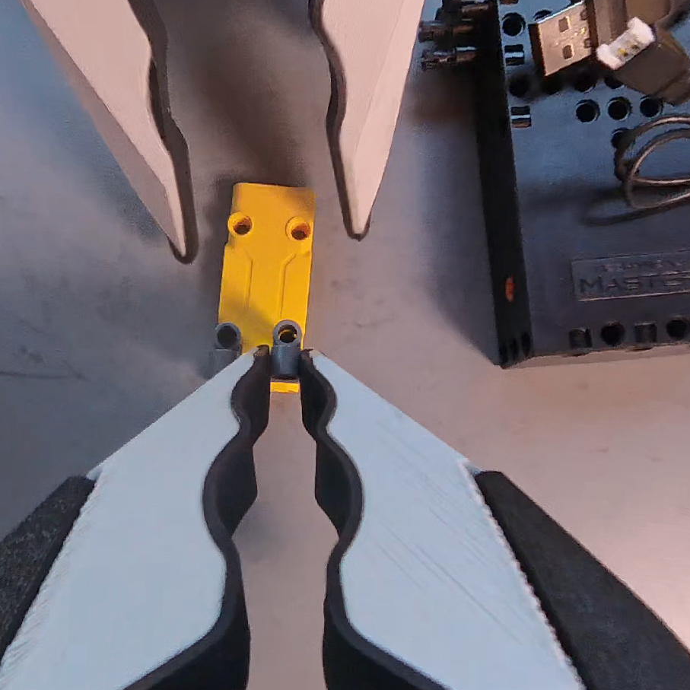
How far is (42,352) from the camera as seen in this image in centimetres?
16.9

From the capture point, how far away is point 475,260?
0.185 meters

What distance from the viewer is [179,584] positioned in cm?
7.2

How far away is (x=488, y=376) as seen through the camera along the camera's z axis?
0.588 ft

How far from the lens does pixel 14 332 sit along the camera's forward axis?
0.169 m

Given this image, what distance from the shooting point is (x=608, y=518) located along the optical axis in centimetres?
17.5

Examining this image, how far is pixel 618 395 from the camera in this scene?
181 mm

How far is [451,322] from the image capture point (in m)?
0.181
